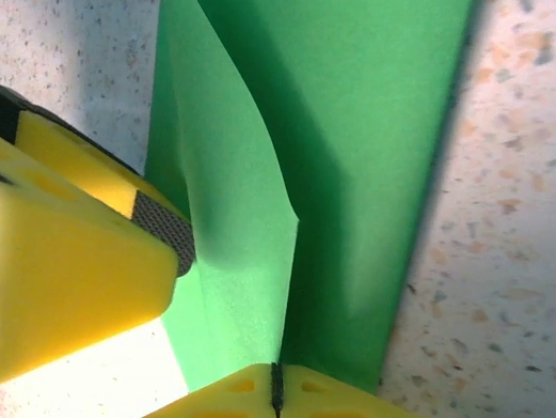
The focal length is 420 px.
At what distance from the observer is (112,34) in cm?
15.1

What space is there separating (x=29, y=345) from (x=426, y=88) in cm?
8.2

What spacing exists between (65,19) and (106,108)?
4.8cm

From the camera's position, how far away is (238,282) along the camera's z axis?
0.328ft

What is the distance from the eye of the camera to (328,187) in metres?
0.09

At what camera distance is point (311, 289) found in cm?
9.5

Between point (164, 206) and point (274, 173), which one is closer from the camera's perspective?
point (274, 173)

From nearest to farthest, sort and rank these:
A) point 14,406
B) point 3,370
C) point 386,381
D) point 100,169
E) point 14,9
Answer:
point 3,370, point 386,381, point 100,169, point 14,9, point 14,406

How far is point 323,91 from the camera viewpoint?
8.9cm

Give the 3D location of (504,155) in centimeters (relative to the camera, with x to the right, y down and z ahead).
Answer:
(3.8, -0.9, 7.1)

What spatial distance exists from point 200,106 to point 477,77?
0.208ft

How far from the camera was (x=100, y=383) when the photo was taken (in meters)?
0.18

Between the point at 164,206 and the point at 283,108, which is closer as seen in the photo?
the point at 283,108

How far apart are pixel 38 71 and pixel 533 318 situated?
0.714 ft

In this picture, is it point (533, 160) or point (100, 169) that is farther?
point (100, 169)

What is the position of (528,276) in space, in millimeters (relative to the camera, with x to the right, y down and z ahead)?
(42, 11, 70)

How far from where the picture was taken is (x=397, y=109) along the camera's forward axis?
79mm

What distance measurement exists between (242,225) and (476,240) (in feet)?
0.16

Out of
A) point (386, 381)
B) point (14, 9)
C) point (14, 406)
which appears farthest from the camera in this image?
point (14, 406)

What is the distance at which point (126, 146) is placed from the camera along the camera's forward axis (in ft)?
0.50

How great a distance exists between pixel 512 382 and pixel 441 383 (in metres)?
0.01

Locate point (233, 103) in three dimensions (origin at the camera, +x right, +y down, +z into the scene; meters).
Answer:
(-0.010, -0.024, 0.098)

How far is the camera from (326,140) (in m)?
0.09
